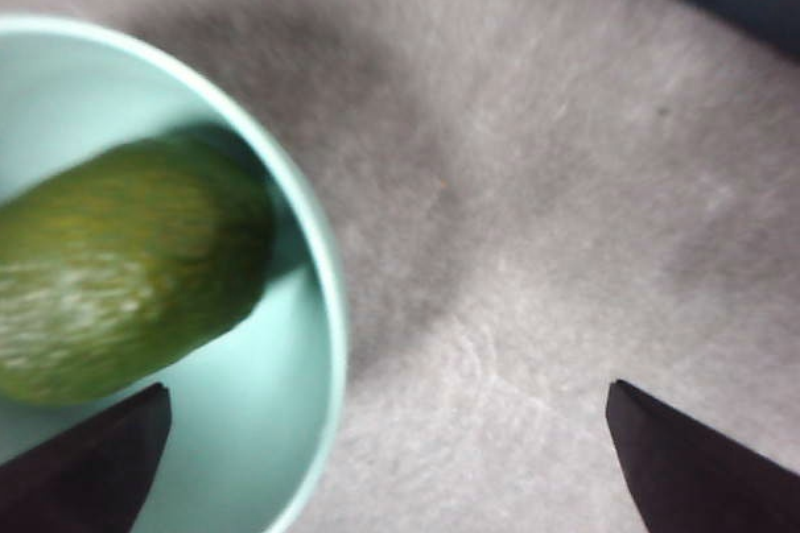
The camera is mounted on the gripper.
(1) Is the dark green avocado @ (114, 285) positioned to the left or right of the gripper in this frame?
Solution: Left.
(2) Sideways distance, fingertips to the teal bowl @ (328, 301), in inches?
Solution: Left: 0.5 inches.
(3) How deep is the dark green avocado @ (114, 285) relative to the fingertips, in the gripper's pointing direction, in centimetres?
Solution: 0.7 centimetres.
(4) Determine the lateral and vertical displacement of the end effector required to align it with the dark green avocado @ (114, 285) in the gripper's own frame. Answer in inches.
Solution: Left: 2.2 inches and up: 0.9 inches.
